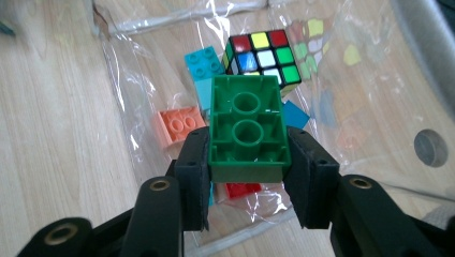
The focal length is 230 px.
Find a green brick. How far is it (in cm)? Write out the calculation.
Position in the image: (247, 125)
Edge pixels: (209, 129), (285, 129)
Size in pixels = 285 − 209 = 76 px
True size ≈ 2.8 cm
Distance from the camera = focal length × true size / size in pixels = 230 × 2.8 / 76 = 8.5 cm
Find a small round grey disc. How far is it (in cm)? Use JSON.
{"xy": [429, 148], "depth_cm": 29.5}
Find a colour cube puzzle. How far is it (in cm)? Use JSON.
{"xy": [260, 55], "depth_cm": 20.8}
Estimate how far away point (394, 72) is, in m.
0.31
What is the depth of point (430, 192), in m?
0.28
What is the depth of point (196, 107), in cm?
23.4
